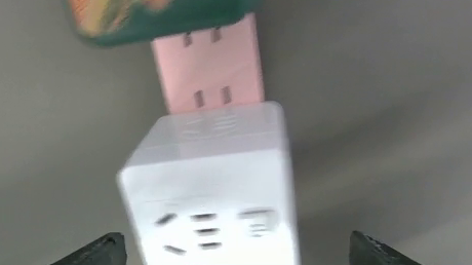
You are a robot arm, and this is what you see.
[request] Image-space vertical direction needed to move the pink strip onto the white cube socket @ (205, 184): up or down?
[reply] down
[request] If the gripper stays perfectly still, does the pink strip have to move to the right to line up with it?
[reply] Yes.
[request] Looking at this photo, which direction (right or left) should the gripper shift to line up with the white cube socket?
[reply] left
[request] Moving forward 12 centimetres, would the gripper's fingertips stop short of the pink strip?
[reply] No.
